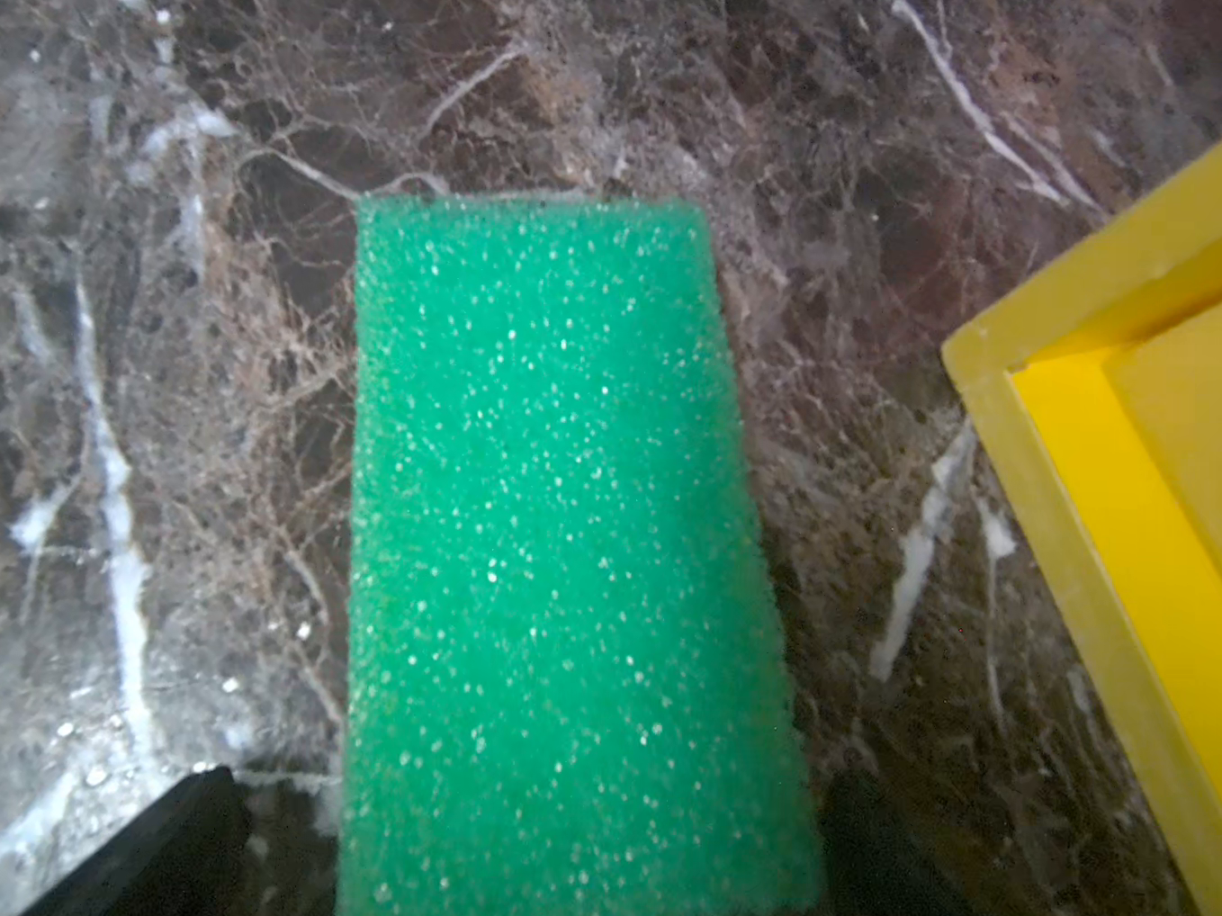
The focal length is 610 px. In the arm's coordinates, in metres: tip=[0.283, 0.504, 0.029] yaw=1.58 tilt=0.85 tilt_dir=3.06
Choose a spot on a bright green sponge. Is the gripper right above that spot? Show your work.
Bright green sponge: at (557, 514)
Where the gripper would land: (514, 803)
Error right in the image ≈ 0.008 m
Error up in the image ≈ 0.047 m
Image right, in the arm's axes = (cos(yaw), sin(yaw)) = (cos(1.58), sin(1.58)) = (-0.009, 1.000)
Image up, in the arm's axes = (-sin(yaw), cos(yaw)) = (-1.000, -0.009)
Move = error right * image right + error up * image up = 0.008 * (-0.009, 1.000) + 0.047 * (-1.000, -0.009) = (-0.047, 0.008) m
Goal = tip + move = (0.283, 0.504) + (-0.047, 0.008) = (0.236, 0.512) m
Length of the move = sqrt((-0.047)^2 + 0.008^2) = 0.048 m
Lined up (within 0.02 m)? 0.048 >= 0.02, so no
